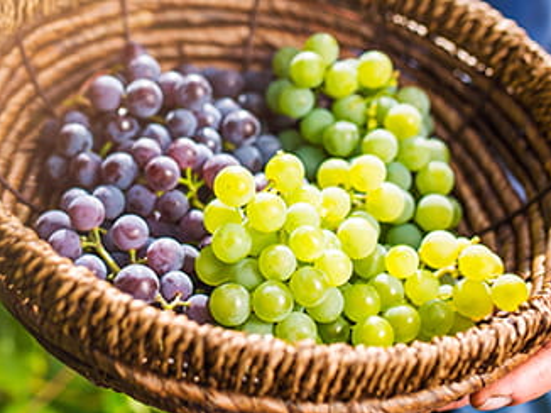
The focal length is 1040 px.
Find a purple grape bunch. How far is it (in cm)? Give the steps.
Position in the image: (149, 173)
Edges: (105, 278), (207, 68)
Size in the image = √((207 − 105)² + (278 − 68)²) = 233 px
Actual size ≈ 11.6 cm
Depth = focal length × actual size / size in the image = 1040 × 11.6 / 233 = 51.8 cm
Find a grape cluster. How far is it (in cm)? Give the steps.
Position in the image: (347, 217)
Edges: (286, 48), (394, 342)
Size in the image = √((394 − 286)² + (342 − 48)²) = 313 px
Actual size ≈ 14.9 cm
Depth = focal length × actual size / size in the image = 1040 × 14.9 / 313 = 49.5 cm
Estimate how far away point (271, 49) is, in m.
0.603
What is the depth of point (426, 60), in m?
0.592
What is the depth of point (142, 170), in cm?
52.0
